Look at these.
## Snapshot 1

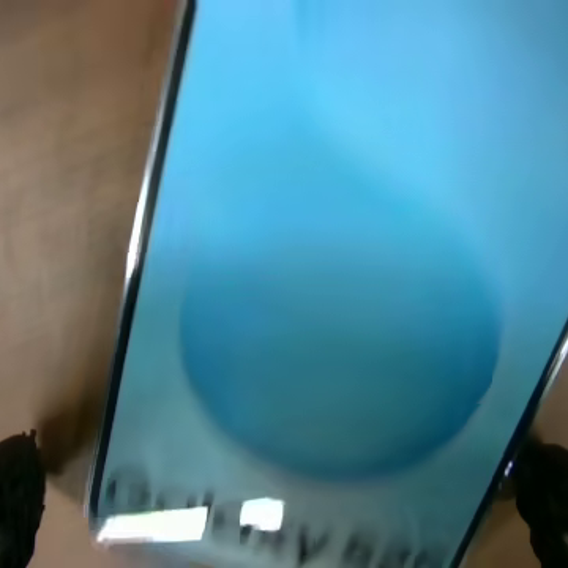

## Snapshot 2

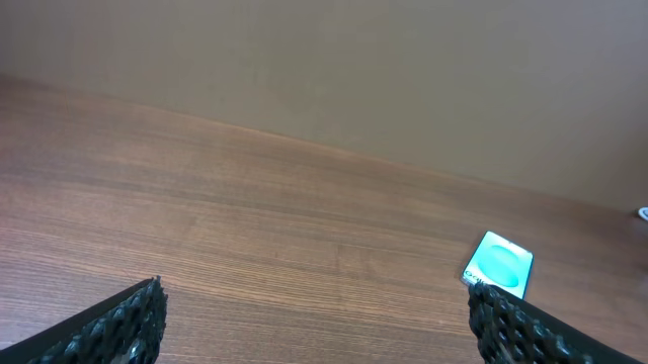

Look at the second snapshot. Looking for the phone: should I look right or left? Right.
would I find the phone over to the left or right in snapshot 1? Right.
